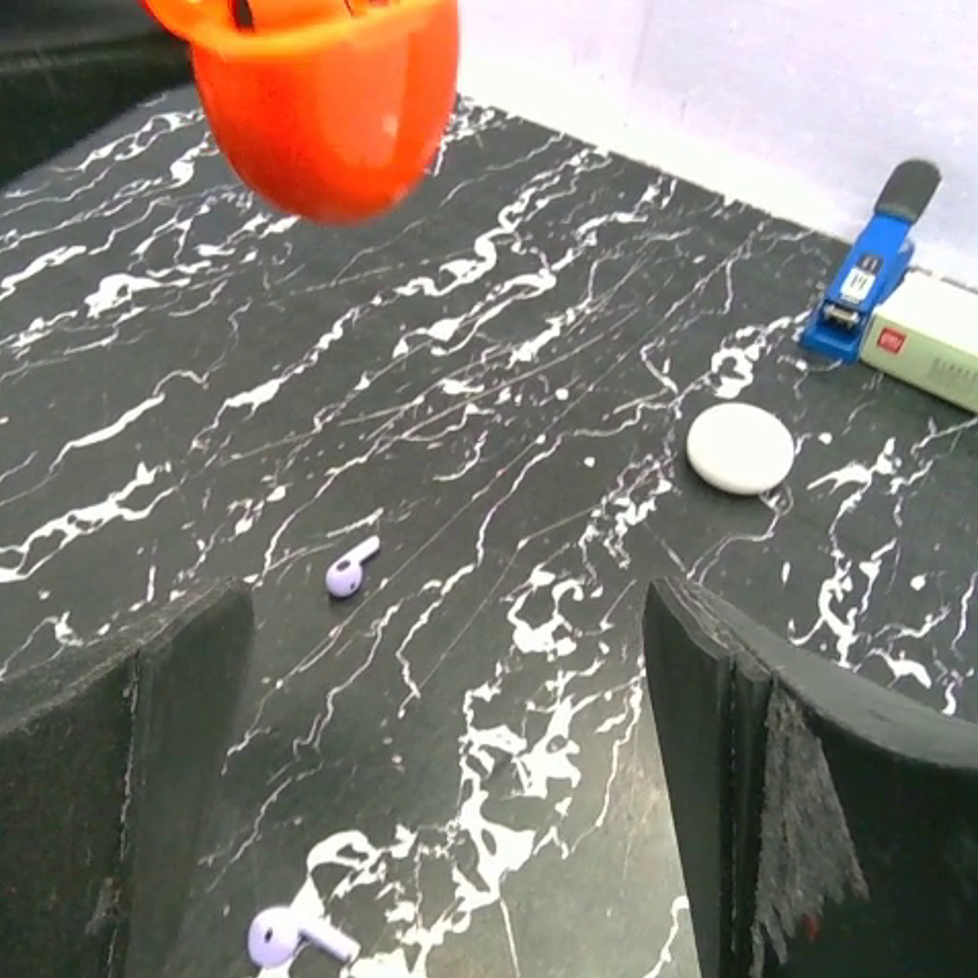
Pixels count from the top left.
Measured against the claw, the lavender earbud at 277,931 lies left.
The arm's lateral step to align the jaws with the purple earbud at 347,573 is 48 mm left.
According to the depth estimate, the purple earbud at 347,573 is 322 mm from the camera.
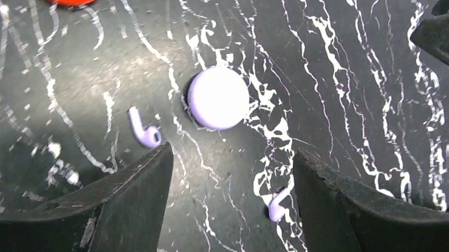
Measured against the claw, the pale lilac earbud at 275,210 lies right.
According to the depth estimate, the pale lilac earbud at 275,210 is 262 mm from the camera.
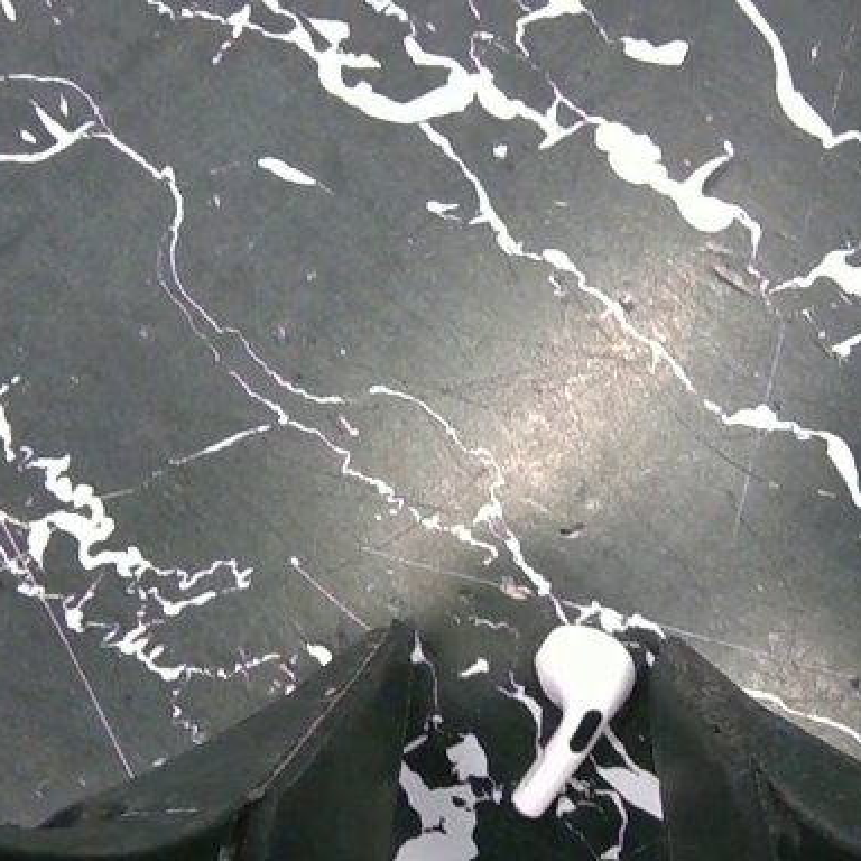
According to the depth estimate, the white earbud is 142 mm from the camera.
